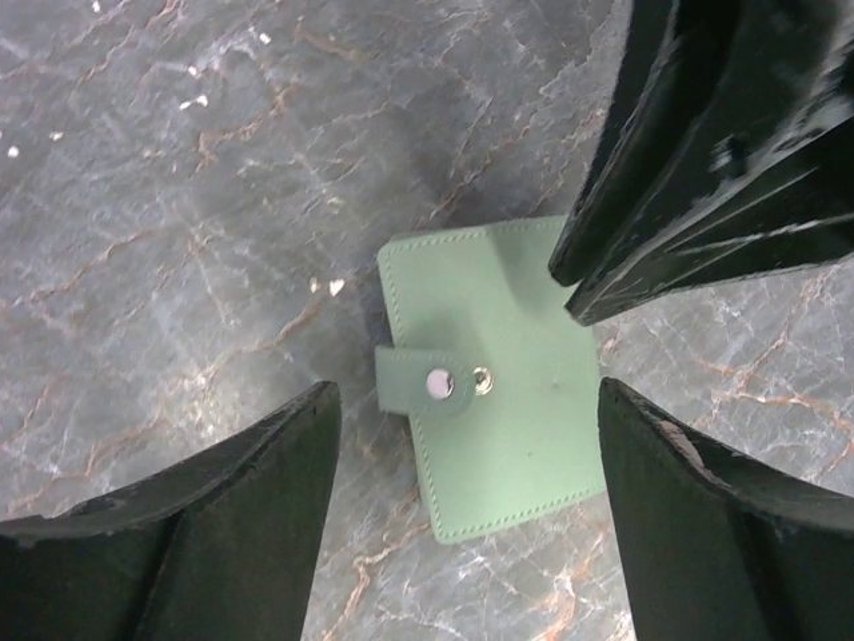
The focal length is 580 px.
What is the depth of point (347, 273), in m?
0.213
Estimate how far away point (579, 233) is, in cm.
16.7
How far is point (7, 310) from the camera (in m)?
0.186
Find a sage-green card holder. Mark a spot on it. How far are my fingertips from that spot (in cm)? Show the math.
Where the fingertips would meet: pixel (467, 394), depth ≈ 14.9 cm
Sage-green card holder: pixel (487, 373), depth ≈ 19.7 cm
Ahead = object depth - fingertip depth = 19.7 - 14.9 = 4.8 cm
Right of the fingertips ≈ 0.6 cm
Down from the fingertips ≈ -0.1 cm
Straight-line distance = √(ahead² + right² + down²) = √(4.8² + 0.6² + (-0.1)²) = 4.8 cm
